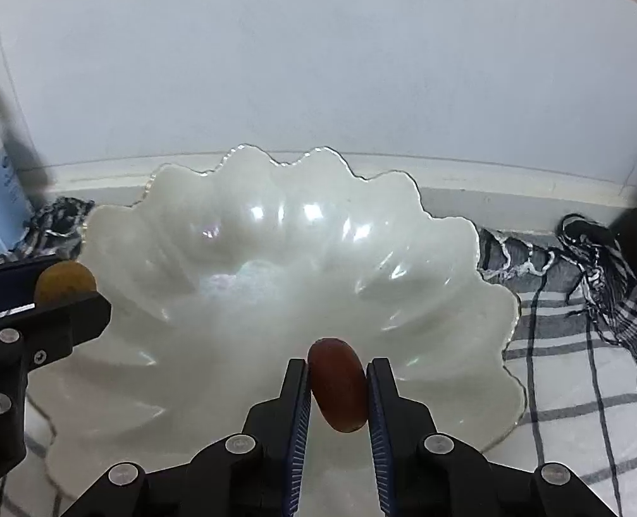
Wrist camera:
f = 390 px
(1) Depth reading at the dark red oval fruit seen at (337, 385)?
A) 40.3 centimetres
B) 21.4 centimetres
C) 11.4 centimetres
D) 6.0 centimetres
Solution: C
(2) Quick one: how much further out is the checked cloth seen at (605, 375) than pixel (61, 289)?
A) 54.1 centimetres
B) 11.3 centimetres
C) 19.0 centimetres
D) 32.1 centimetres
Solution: B
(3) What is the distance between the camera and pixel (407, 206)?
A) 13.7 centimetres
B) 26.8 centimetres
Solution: B
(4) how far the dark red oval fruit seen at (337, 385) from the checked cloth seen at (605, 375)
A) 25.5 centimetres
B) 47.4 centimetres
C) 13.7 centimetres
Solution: A
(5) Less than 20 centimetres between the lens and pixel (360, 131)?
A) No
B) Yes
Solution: A
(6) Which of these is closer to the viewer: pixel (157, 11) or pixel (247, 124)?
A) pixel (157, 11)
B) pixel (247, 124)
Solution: A
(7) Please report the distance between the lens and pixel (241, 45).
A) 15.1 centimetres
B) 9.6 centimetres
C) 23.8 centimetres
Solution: C
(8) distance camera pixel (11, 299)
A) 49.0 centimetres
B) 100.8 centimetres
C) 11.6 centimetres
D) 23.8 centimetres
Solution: C
